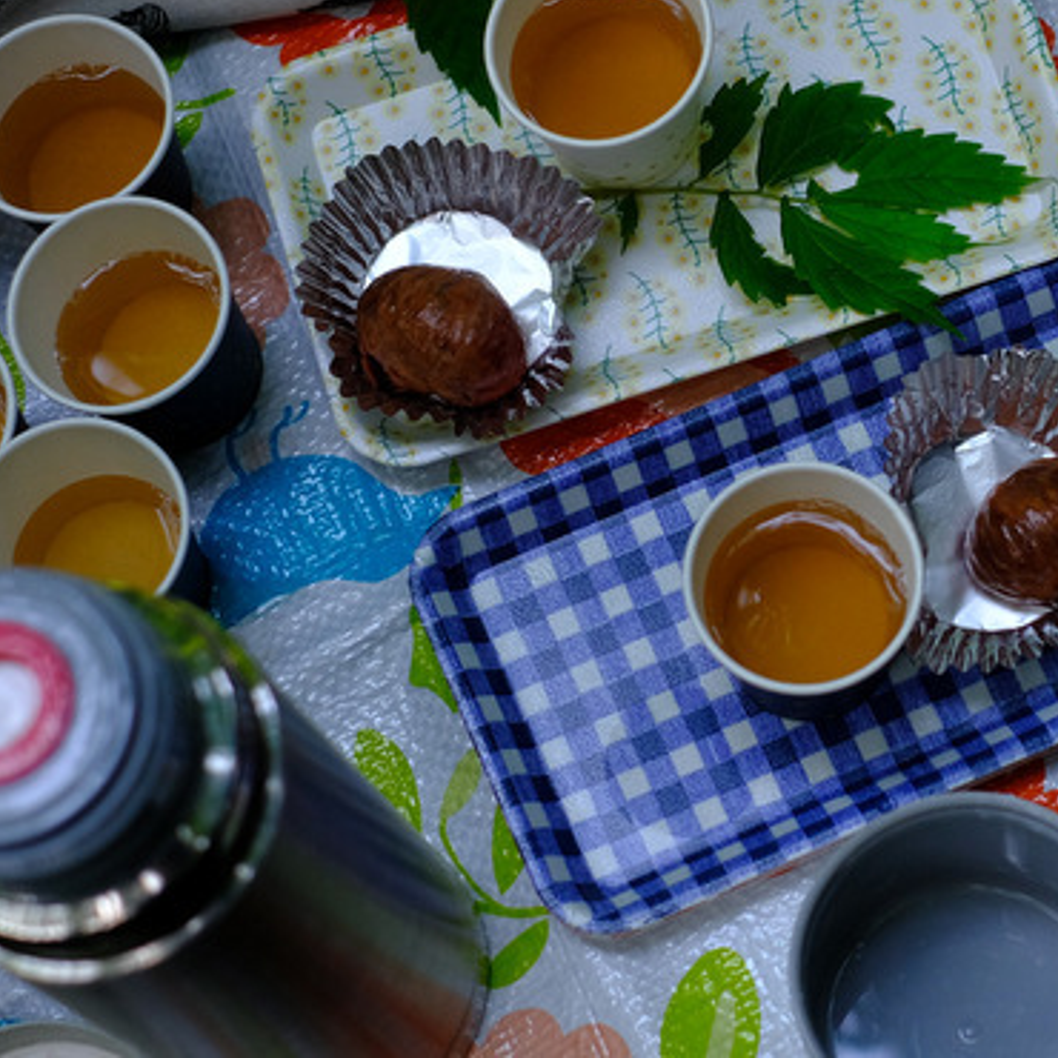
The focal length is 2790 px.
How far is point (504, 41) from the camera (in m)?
0.837
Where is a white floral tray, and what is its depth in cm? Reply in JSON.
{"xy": [784, 32], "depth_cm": 87.5}
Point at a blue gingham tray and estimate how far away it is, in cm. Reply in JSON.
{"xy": [679, 724], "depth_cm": 81.5}
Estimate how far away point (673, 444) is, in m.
0.824
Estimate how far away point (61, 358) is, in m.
0.821
